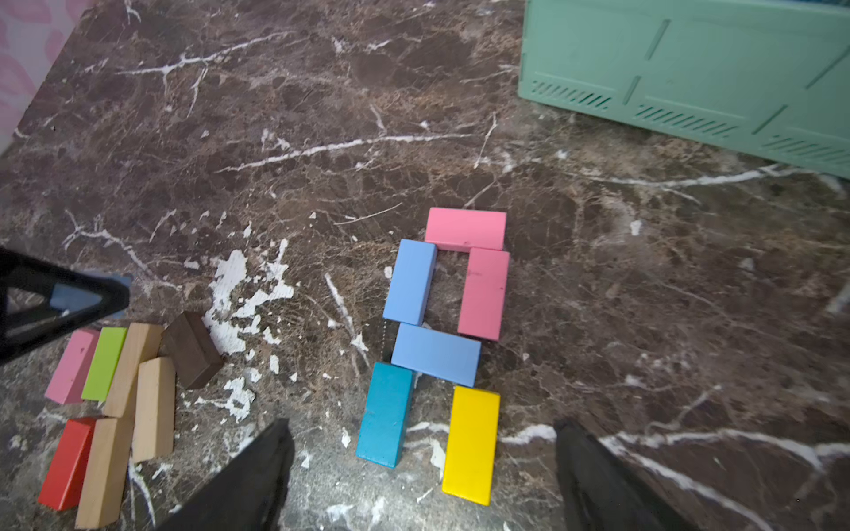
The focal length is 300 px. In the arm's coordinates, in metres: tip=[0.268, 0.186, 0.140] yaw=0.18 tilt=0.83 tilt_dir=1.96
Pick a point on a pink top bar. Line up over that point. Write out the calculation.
Pink top bar: at (465, 228)
Spot straight below the gripper: (461, 407)
Error right in the picture ≈ 0.009 m
Error up in the picture ≈ 0.120 m
Picture right, in the arm's axes = (cos(yaw), sin(yaw)) = (cos(0.18), sin(0.18)) = (0.984, 0.179)
Picture up, in the arm's axes = (-sin(yaw), cos(yaw)) = (-0.179, 0.984)
Move = error right · picture right + error up · picture up = 0.009 · (0.984, 0.179) + 0.120 · (-0.179, 0.984) = (-0.013, 0.120) m
Target = tip + move = (0.268, 0.186) + (-0.013, 0.120) = (0.255, 0.306) m
Distance to move = √((-0.013)² + 0.120²) = 0.121 m
Lined up before moving (within 0.02 m)? 0.121 ≥ 0.02, so no
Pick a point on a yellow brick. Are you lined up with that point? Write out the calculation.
Yellow brick: at (472, 445)
Spot straight below the gripper: (461, 407)
Error right in the picture ≈ 0.005 m
Error up in the picture ≈ -0.020 m
Picture right, in the arm's axes = (cos(yaw), sin(yaw)) = (cos(0.18), sin(0.18)) = (0.984, 0.179)
Picture up, in the arm's axes = (-sin(yaw), cos(yaw)) = (-0.179, 0.984)
Move = error right · picture right + error up · picture up = 0.005 · (0.984, 0.179) + (-0.020) · (-0.179, 0.984) = (0.009, -0.019) m
Target = tip + move = (0.268, 0.186) + (0.009, -0.019) = (0.277, 0.167) m
Distance to move = √(0.009² + (-0.019)²) = 0.021 m
Lined up (within 0.02 m)? 0.021 ≥ 0.02, so no
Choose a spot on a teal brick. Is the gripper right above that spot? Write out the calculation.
Teal brick: at (385, 414)
Spot straight below the gripper: (461, 407)
Error right in the picture ≈ -0.054 m
Error up in the picture ≈ -0.004 m
Picture right, in the arm's axes = (cos(yaw), sin(yaw)) = (cos(0.18), sin(0.18)) = (0.984, 0.179)
Picture up, in the arm's axes = (-sin(yaw), cos(yaw)) = (-0.179, 0.984)
Move = error right · picture right + error up · picture up = -0.054 · (0.984, 0.179) + (-0.004) · (-0.179, 0.984) = (-0.052, -0.014) m
Target = tip + move = (0.268, 0.186) + (-0.052, -0.014) = (0.216, 0.172) m
Distance to move = √((-0.052)² + (-0.014)²) = 0.054 m
Lined up (within 0.02 m)? 0.054 ≥ 0.02, so no
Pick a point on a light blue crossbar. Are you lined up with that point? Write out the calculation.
Light blue crossbar: at (434, 354)
Spot straight below the gripper: (461, 407)
Error right in the picture ≈ -0.018 m
Error up in the picture ≈ 0.033 m
Picture right, in the arm's axes = (cos(yaw), sin(yaw)) = (cos(0.18), sin(0.18)) = (0.984, 0.179)
Picture up, in the arm's axes = (-sin(yaw), cos(yaw)) = (-0.179, 0.984)
Move = error right · picture right + error up · picture up = -0.018 · (0.984, 0.179) + 0.033 · (-0.179, 0.984) = (-0.024, 0.029) m
Target = tip + move = (0.268, 0.186) + (-0.024, 0.029) = (0.244, 0.215) m
Distance to move = √((-0.024)² + 0.029²) = 0.038 m
Lined up (within 0.02 m)? 0.038 ≥ 0.02, so no
